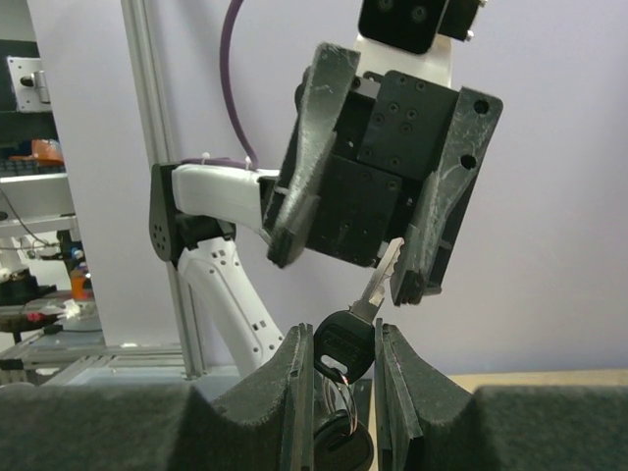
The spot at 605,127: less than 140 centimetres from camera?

Yes

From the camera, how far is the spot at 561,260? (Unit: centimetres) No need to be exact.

66 centimetres

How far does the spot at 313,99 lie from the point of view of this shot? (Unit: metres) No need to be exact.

0.19 metres

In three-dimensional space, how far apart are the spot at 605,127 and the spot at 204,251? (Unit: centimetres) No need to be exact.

61 centimetres

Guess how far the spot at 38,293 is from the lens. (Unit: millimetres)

1488 millimetres

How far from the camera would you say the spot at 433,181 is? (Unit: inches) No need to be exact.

7 inches

